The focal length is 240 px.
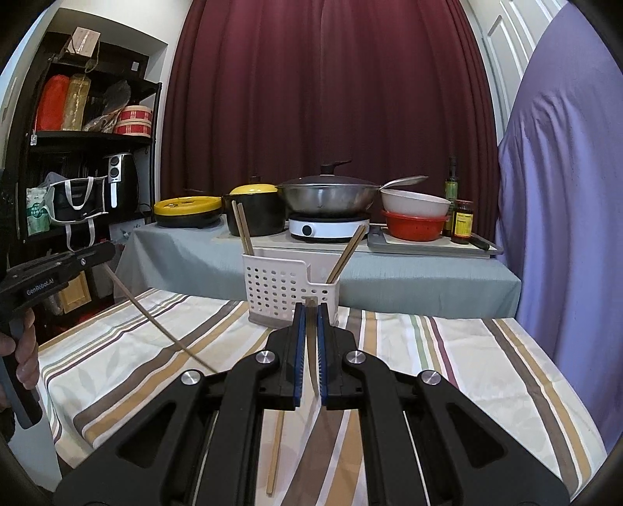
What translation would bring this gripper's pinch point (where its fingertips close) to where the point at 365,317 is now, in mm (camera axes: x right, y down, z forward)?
(116, 109, 380)

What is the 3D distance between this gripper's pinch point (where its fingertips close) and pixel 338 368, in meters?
0.059

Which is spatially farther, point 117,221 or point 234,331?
point 117,221

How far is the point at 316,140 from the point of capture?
3.367ft

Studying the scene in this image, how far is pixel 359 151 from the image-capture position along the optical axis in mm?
981

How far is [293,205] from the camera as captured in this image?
2.210ft

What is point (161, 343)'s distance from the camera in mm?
365

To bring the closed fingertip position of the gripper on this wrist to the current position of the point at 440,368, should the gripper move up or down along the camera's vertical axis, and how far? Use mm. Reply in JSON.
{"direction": "down", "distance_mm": 151}

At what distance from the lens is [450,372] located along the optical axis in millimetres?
298

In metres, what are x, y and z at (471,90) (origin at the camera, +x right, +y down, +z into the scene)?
(0.642, -0.652, 0.641)

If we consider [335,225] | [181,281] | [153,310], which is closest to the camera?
[153,310]

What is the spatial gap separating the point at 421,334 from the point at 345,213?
370 millimetres

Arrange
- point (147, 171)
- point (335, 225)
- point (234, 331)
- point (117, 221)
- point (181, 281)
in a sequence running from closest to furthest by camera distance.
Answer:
point (234, 331)
point (335, 225)
point (181, 281)
point (117, 221)
point (147, 171)

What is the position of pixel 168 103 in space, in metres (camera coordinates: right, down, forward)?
(-0.852, -0.875, 1.030)

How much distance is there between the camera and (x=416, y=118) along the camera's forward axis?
34.54 inches

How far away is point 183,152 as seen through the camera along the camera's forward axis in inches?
45.30

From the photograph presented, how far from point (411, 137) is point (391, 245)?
617 mm

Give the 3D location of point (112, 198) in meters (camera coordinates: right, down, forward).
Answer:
(-0.891, -0.235, 0.773)

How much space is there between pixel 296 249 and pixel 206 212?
0.425m

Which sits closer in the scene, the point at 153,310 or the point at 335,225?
the point at 153,310

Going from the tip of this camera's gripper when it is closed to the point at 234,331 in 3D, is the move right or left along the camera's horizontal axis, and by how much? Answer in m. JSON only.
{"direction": "left", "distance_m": 0.155}

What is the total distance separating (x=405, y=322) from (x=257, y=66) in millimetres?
1345

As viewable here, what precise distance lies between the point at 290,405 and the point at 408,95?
3.849 feet

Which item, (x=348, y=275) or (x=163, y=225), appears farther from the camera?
(x=163, y=225)

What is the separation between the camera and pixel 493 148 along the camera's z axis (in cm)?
68.0

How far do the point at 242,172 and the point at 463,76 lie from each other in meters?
1.150

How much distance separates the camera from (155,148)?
3.349 feet
